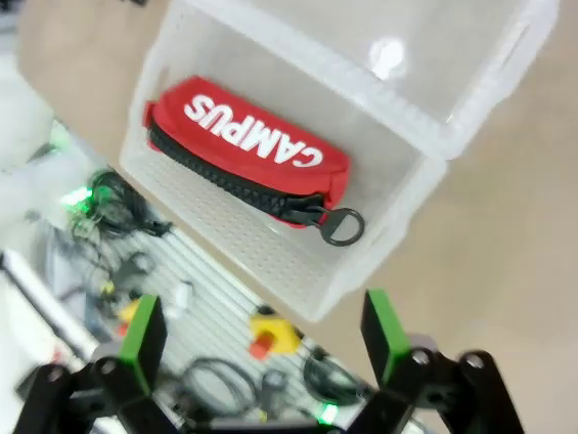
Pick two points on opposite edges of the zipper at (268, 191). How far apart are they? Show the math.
Actual size ≈ 23.1 cm
Edges: (148, 134), (360, 235)
Size in pixels = √((360 − 148)² + (235 − 134)²) = 235 px
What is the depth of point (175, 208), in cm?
40.5
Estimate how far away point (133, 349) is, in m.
0.103
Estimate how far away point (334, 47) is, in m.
0.336
